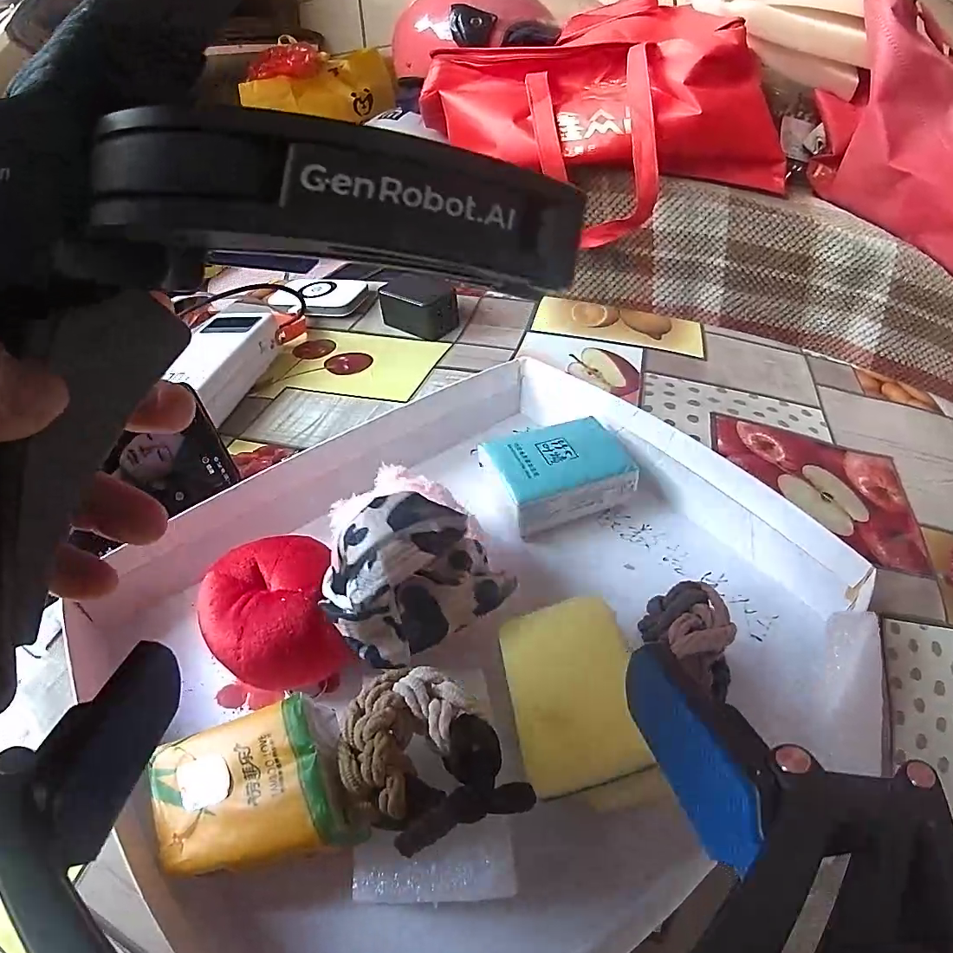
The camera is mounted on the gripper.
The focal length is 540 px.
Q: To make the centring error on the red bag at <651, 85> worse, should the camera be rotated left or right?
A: Left
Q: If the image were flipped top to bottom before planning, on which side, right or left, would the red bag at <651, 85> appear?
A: Right
